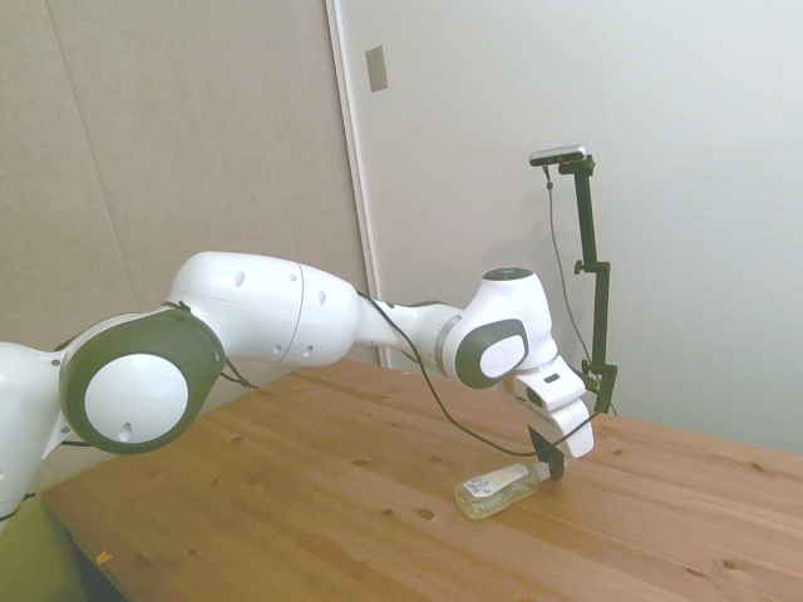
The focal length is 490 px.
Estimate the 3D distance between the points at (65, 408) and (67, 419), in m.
0.009
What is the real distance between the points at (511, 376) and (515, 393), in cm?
2.7
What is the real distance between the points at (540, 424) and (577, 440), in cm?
7.5
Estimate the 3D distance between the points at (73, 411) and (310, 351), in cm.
20.1
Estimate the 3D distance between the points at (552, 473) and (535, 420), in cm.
10.1
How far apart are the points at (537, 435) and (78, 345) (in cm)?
61.4
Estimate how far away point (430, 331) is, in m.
0.656
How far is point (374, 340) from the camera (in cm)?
65.5
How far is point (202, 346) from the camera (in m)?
0.411
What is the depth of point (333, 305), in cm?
48.9
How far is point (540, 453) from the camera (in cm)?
77.0
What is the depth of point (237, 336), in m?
0.455
